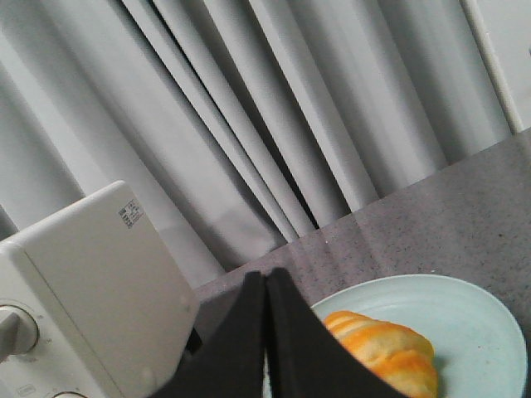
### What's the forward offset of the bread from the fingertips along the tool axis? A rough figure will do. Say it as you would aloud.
ten centimetres

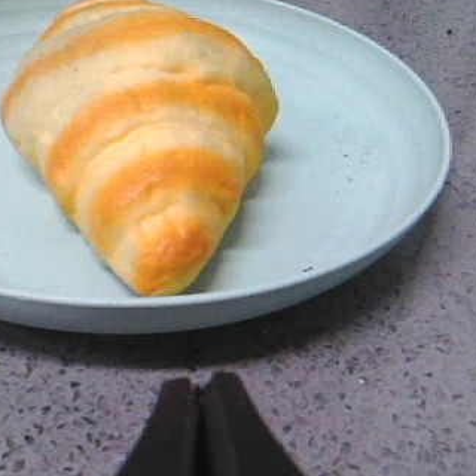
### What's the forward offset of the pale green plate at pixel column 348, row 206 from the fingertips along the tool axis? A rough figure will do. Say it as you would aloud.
twelve centimetres

